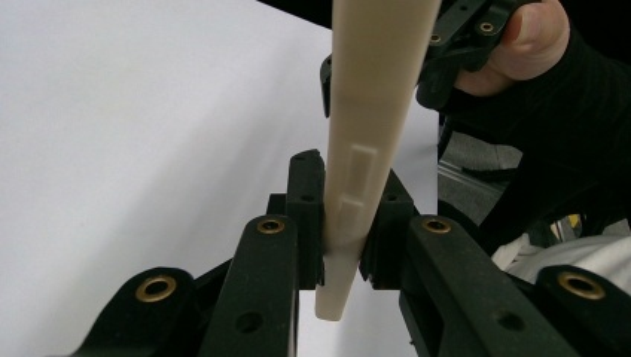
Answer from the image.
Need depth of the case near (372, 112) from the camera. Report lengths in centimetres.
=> 5.6 centimetres
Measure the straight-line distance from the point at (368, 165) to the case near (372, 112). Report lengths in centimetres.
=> 1.3 centimetres
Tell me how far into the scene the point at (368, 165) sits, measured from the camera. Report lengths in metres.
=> 0.066 metres
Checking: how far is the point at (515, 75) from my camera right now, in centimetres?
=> 20.7 centimetres
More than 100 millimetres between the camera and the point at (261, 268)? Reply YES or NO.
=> NO
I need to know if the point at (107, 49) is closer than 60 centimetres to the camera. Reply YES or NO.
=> YES
